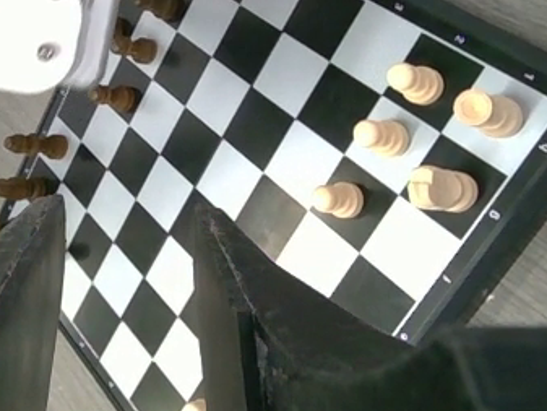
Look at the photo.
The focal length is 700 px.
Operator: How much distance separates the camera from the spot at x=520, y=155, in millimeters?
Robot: 292 millimeters
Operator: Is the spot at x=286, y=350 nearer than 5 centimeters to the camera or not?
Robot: No
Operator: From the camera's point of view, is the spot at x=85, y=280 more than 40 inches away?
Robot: No
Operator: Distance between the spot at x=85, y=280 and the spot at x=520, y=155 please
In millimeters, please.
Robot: 261 millimeters
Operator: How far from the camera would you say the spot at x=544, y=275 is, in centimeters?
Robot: 30.3 centimeters
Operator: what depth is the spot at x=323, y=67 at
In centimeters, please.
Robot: 33.9 centimeters
